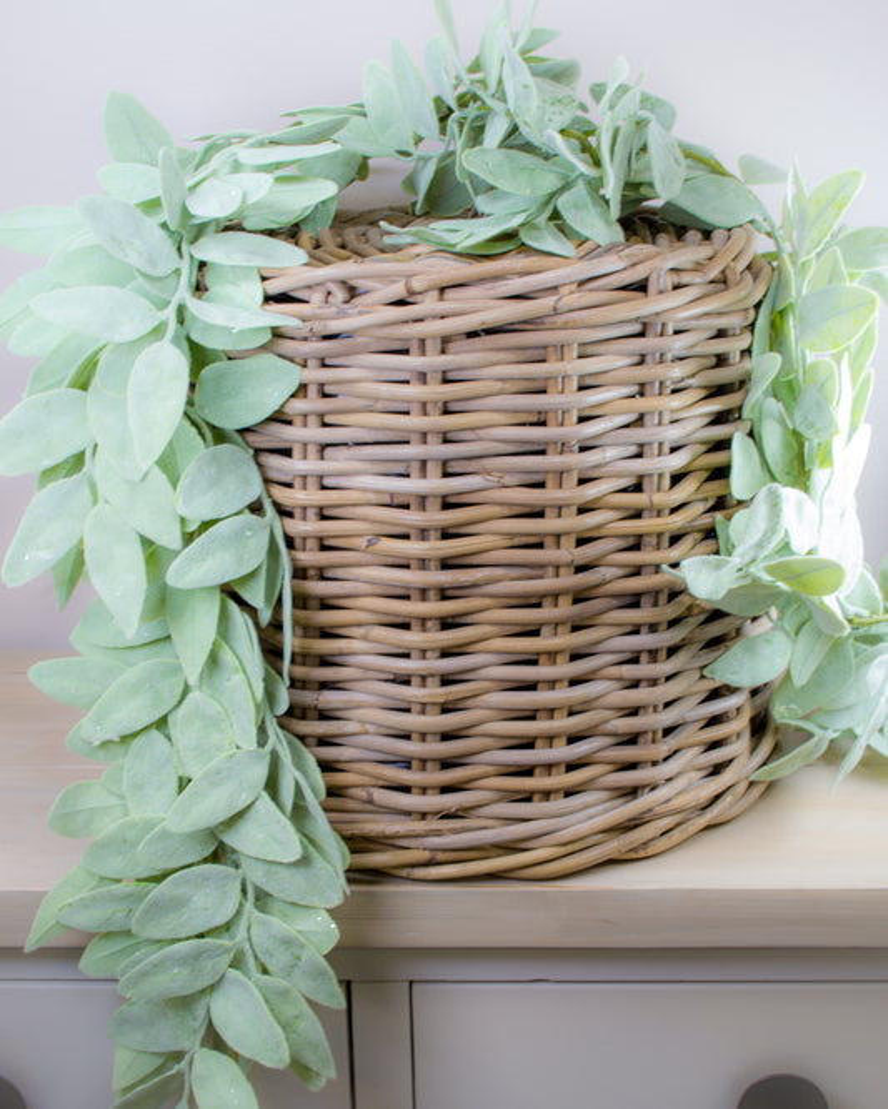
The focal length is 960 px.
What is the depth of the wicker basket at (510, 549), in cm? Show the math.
Opposite edges: (510, 251), (510, 880)
Physical span ≈ 30.4 cm
Span in the image = 880 − 251 = 629 px
Depth = focal length × physical span / span in the image = 960 × 30.4 / 629 = 46.4 cm
